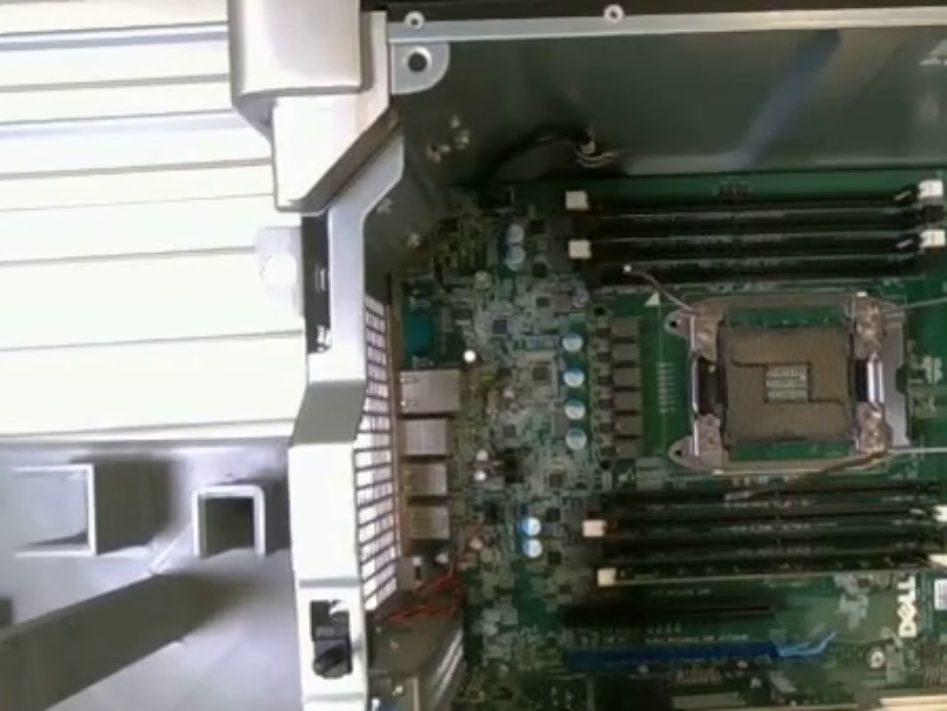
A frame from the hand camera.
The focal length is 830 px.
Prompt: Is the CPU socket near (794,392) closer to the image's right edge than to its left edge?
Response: yes

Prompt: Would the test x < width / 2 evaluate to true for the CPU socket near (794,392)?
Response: no

